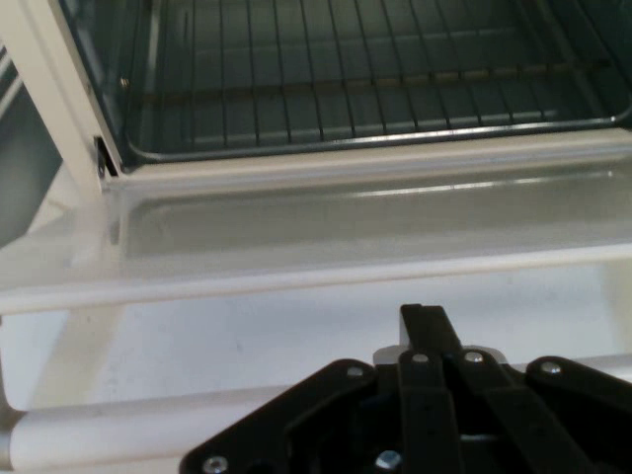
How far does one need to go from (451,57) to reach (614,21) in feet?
0.394

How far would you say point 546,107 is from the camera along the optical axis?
458mm

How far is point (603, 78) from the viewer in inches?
17.86

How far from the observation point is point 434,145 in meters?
0.430

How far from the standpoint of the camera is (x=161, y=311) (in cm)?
41.2

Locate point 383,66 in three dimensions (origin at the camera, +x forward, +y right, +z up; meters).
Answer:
(0.490, 0.055, 0.139)

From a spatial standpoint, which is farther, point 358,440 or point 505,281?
point 505,281

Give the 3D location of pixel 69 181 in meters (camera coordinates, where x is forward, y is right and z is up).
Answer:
(0.483, -0.198, 0.044)

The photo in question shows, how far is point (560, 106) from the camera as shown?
0.458 meters

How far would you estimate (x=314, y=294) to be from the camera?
415mm

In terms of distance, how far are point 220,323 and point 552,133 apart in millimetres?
274

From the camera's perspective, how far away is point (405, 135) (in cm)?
43.9

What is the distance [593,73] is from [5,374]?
471mm

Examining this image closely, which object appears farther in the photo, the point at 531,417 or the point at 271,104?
the point at 271,104

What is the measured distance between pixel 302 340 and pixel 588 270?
0.676 ft

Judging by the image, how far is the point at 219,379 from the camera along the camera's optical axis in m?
0.380

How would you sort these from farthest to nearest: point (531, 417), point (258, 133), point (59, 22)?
point (258, 133)
point (59, 22)
point (531, 417)

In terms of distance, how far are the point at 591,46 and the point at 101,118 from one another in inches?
14.43

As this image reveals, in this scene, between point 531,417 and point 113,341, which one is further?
point 113,341

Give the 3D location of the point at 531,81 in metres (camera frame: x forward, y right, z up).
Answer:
(0.475, 0.169, 0.122)

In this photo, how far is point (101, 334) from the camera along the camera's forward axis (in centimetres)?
40.3

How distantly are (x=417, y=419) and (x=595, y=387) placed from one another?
45 mm

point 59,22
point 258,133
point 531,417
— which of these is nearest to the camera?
point 531,417
